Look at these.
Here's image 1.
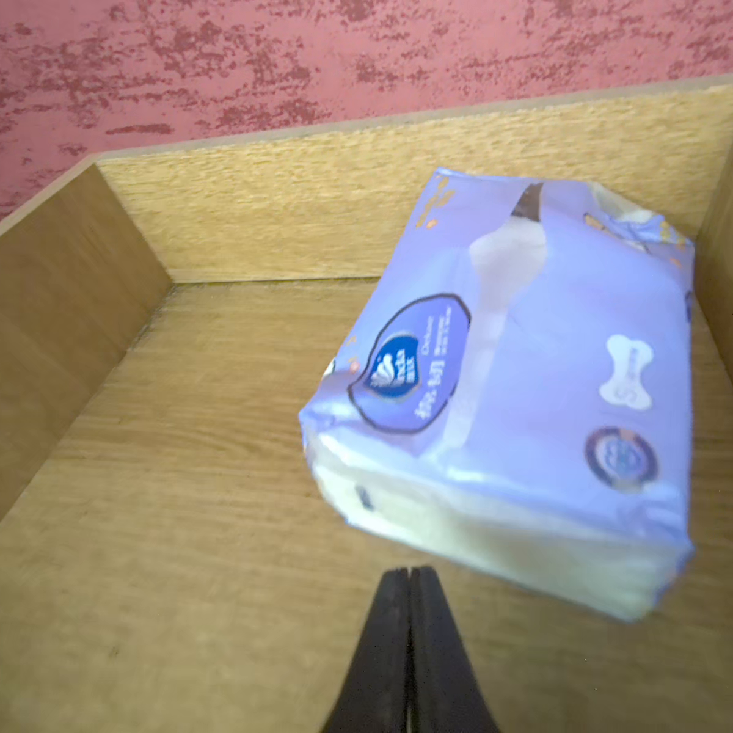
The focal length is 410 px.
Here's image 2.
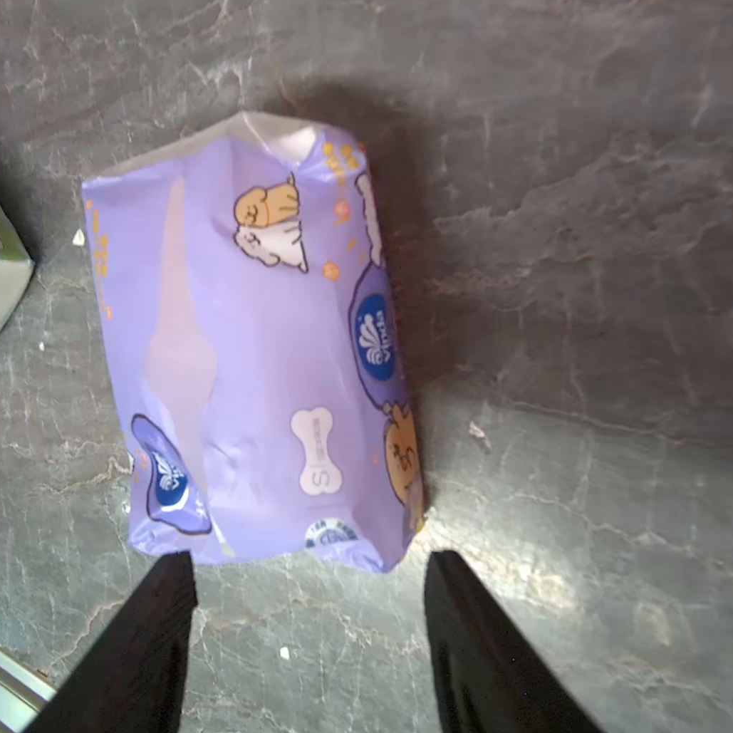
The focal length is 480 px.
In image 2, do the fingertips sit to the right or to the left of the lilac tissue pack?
Right
